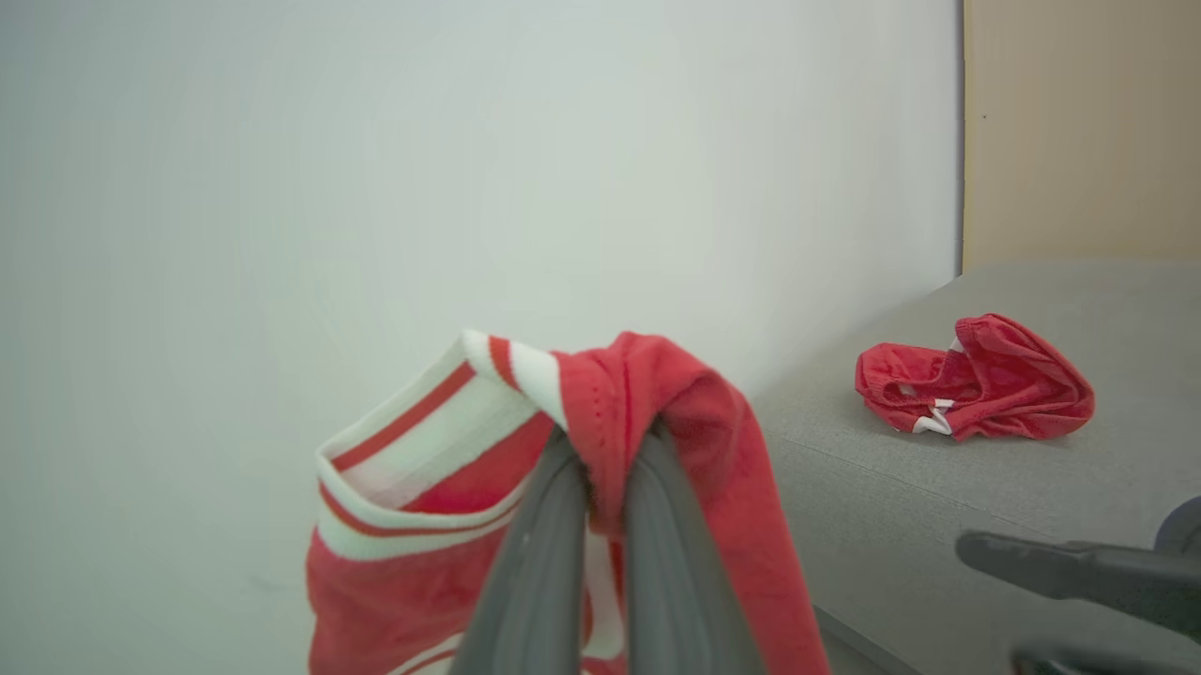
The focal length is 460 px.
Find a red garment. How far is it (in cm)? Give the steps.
Position in the image: (995, 387)
Opposite edges: (973, 318), (976, 433)
Apparent span = sqrt((976 - 973)^2 + (433 - 318)^2) = 115 px
True span ≈ 12.3 cm
Depth = focal length * true span / apparent span = 460 * 12.3 / 115 = 49.2 cm
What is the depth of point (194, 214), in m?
0.37
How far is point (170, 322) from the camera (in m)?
0.37
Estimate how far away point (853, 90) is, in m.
0.96
